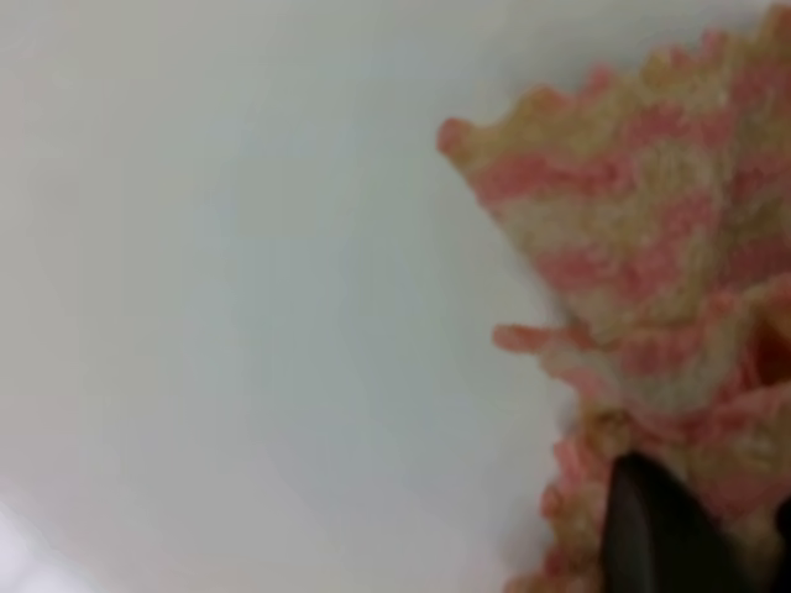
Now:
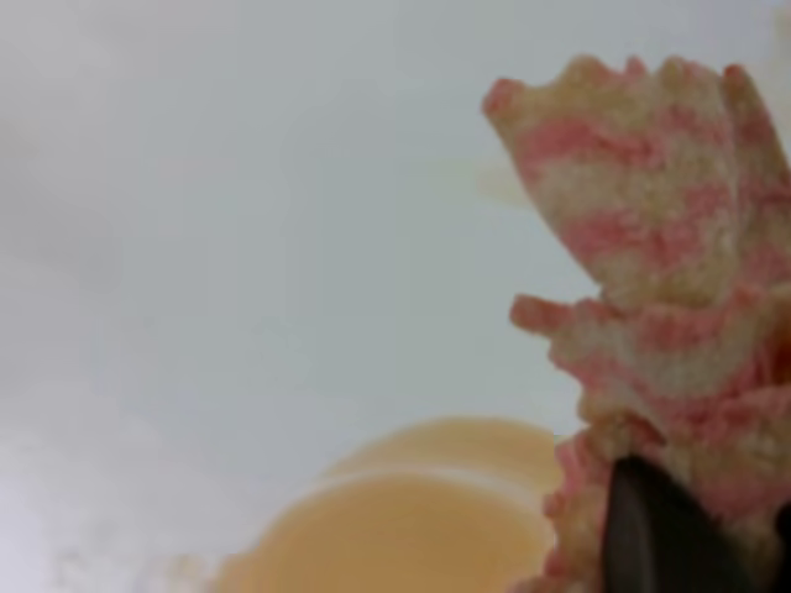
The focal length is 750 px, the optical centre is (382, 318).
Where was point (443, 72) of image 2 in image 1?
out of view
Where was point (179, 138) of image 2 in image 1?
out of view
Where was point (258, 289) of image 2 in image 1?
out of view
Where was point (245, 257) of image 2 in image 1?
out of view
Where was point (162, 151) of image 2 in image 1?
out of view
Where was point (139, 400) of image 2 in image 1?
out of view
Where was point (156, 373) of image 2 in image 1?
out of view
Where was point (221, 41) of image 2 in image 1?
out of view
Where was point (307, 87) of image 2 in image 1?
out of view
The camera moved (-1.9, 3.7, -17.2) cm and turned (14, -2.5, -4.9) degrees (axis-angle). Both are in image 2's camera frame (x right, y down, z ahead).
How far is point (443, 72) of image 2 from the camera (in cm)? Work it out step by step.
Same point in image 1: out of view, so can't triangulate
Depth ≈ 28.4 cm
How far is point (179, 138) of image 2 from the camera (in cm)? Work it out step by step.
Same point in image 1: out of view, so can't triangulate
Depth ≈ 29.2 cm
